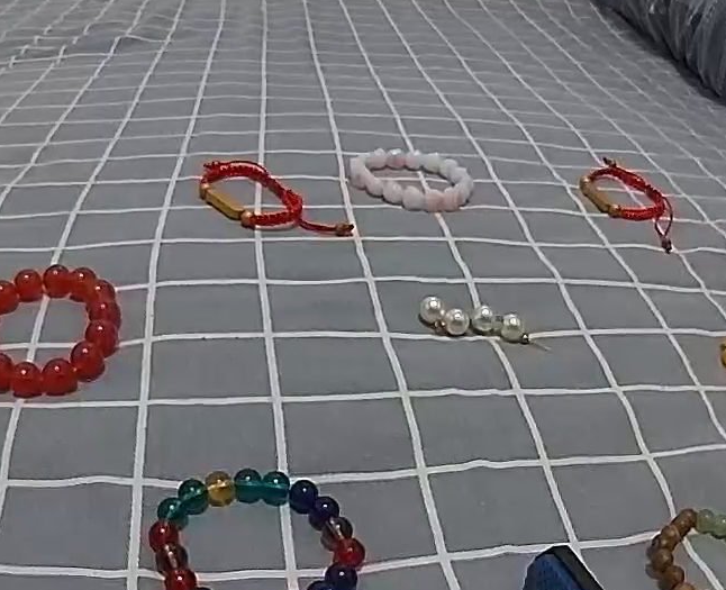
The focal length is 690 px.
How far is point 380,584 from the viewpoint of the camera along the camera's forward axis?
0.665 feet

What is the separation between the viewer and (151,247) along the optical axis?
0.331 metres

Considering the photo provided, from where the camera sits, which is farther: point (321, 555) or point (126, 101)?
point (126, 101)

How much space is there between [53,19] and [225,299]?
60.9cm

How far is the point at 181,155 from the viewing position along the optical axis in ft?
1.409

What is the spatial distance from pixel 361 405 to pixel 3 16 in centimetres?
76.7

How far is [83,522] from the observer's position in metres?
0.204

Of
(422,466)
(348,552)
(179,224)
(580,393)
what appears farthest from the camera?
(179,224)

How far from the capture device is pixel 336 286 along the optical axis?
32.3cm

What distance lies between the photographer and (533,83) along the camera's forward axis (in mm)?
648

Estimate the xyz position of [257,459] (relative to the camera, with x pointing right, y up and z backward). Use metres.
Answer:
(-0.036, -0.058, -0.237)

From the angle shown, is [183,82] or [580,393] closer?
[580,393]

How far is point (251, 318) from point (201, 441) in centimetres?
7.2

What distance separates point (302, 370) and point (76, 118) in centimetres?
32.4

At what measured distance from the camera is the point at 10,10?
761 mm

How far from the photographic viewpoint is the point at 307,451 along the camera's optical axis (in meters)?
0.242

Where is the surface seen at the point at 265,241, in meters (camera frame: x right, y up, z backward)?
(-0.048, 0.027, -0.347)

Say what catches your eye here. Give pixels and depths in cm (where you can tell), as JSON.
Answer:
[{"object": "grey checked bedspread", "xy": [250, 7], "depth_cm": 78.5}, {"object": "red bead bracelet", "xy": [42, 333]}, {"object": "multicoloured bead bracelet", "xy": [255, 552]}, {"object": "pale pink bracelet", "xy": [413, 178]}]
